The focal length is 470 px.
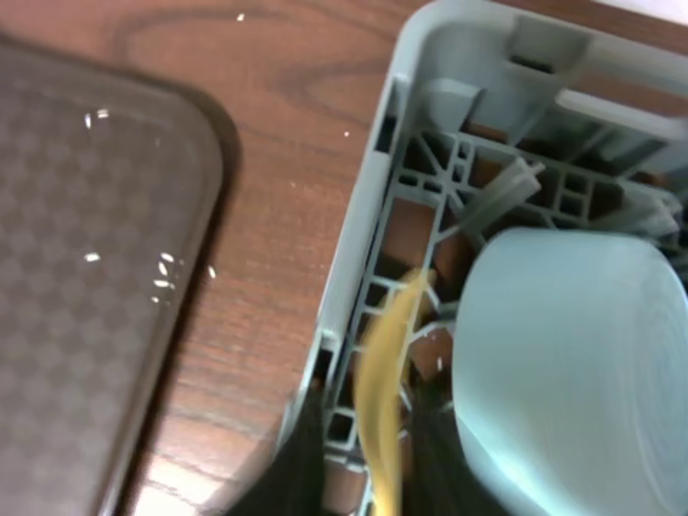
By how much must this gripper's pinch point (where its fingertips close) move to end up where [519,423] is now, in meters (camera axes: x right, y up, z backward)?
(0.052, -0.017, -0.048)

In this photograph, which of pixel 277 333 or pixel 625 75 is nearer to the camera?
pixel 625 75

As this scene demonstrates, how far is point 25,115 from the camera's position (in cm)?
26.4

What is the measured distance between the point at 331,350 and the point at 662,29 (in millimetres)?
297

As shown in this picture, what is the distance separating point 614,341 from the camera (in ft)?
0.446

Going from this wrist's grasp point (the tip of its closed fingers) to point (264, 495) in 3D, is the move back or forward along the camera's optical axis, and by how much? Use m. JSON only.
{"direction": "back", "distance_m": 0.035}

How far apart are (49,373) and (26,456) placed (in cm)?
4.1

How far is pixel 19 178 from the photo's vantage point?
258 millimetres

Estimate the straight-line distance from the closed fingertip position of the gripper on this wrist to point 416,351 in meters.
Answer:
0.145

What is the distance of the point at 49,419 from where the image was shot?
239mm

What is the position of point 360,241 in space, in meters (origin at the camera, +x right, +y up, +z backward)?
(0.006, 0.005, -0.154)

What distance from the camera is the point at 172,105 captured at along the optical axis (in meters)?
0.261

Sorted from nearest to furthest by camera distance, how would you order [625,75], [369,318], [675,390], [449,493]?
[449,493], [675,390], [625,75], [369,318]

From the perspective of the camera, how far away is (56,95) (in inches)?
10.44

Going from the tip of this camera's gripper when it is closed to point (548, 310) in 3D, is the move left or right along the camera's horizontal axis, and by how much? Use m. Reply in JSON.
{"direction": "right", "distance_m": 0.062}

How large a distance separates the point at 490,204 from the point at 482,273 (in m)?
0.049

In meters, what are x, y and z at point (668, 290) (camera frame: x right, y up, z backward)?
(0.115, -0.011, -0.160)

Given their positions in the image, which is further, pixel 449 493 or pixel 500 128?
pixel 500 128

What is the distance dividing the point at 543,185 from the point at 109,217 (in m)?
0.235

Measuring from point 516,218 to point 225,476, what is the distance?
20.2 cm

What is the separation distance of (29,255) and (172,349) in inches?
3.64

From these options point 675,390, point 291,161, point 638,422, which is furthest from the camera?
point 291,161

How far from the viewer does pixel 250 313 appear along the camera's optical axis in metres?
0.252

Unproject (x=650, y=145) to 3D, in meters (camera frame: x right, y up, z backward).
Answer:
(0.143, 0.052, -0.211)

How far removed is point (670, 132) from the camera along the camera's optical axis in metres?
0.198

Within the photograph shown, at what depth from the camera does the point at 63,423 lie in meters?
0.239

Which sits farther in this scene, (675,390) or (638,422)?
(675,390)
